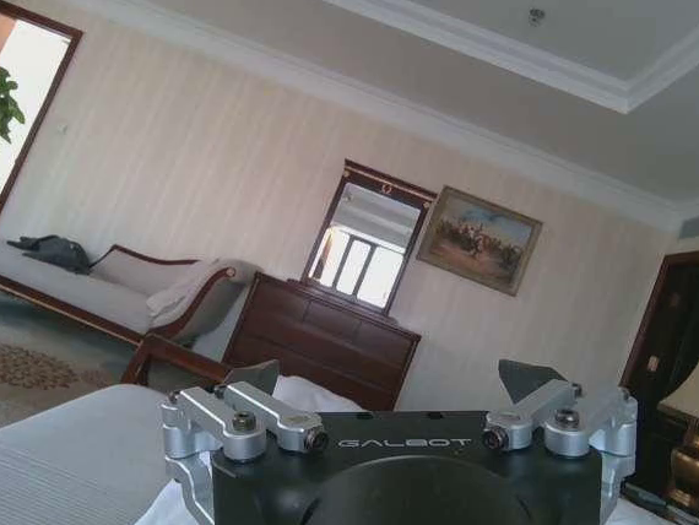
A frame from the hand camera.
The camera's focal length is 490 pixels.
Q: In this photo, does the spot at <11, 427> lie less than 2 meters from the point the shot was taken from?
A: yep
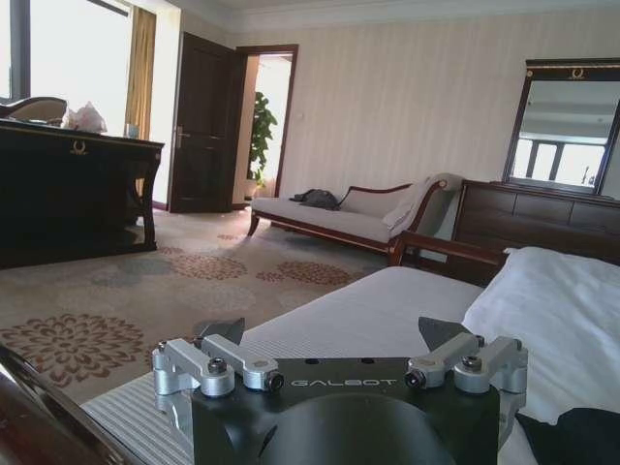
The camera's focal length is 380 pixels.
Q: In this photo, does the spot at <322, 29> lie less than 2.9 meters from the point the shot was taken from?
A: nope
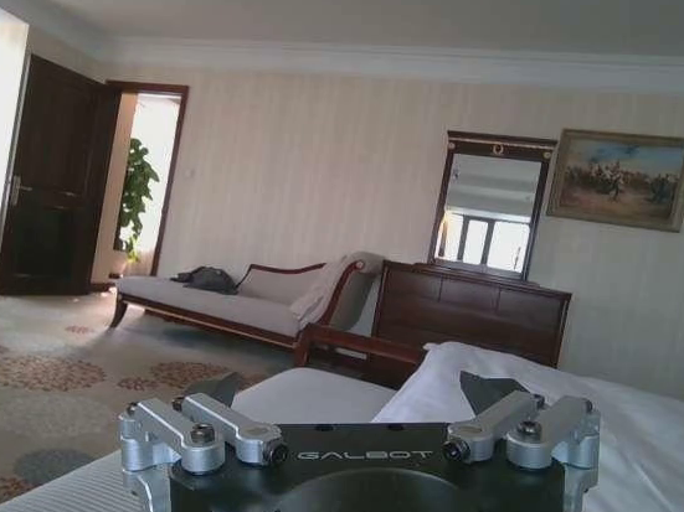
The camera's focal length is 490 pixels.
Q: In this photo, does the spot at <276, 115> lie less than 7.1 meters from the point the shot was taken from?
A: yep
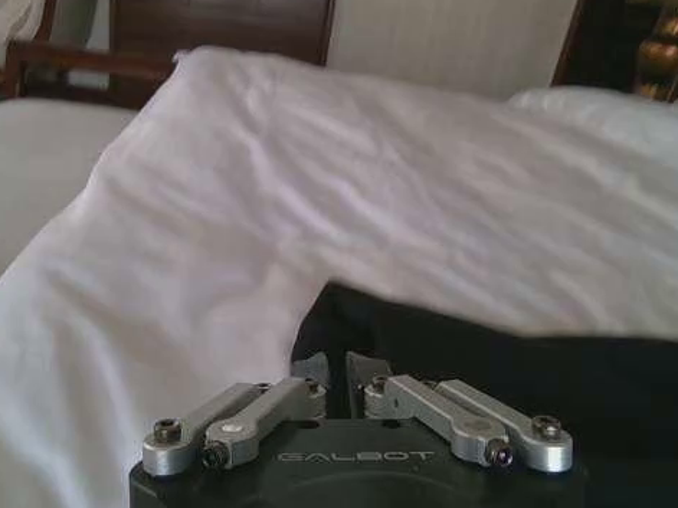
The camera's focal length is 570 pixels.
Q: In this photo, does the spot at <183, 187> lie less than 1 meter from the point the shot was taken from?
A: yep
